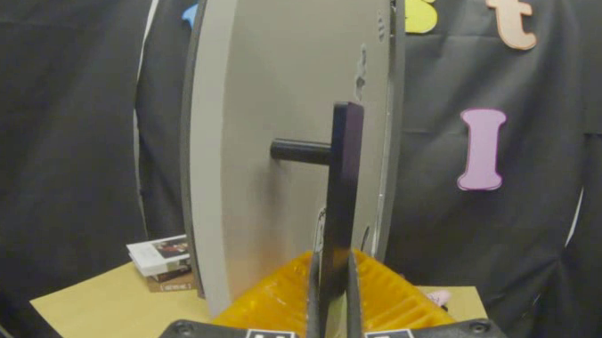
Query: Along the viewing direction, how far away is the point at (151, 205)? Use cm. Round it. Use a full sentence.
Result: The camera is separated from the point at (151, 205) by 119 cm.
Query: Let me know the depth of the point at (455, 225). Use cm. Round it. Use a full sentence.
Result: The photo places the point at (455, 225) at a depth of 93 cm.
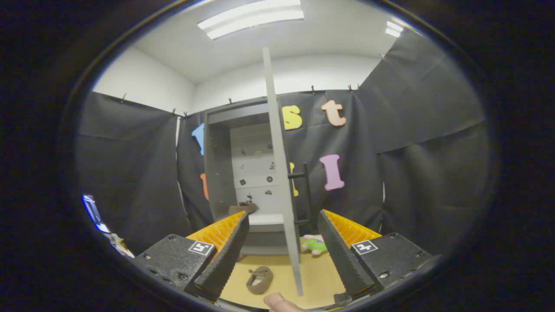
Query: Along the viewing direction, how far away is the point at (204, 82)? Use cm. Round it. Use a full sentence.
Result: The camera is separated from the point at (204, 82) by 201 cm.
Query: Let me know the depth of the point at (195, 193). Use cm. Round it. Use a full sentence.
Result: The photo places the point at (195, 193) at a depth of 107 cm.
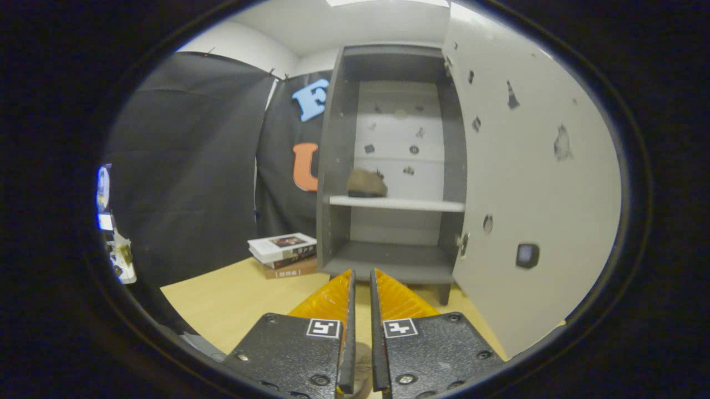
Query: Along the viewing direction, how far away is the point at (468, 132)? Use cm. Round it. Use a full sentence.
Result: The camera is separated from the point at (468, 132) by 33 cm.
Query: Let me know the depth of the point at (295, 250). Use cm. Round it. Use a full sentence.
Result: The photo places the point at (295, 250) at a depth of 58 cm.
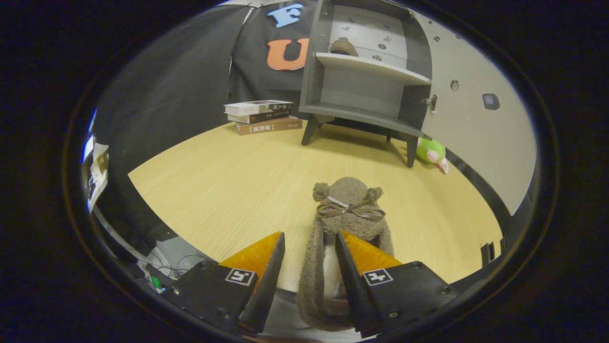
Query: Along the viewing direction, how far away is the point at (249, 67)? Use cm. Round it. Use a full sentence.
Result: The camera is separated from the point at (249, 67) by 67 cm.
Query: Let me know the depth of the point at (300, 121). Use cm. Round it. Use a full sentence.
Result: The photo places the point at (300, 121) at a depth of 55 cm.
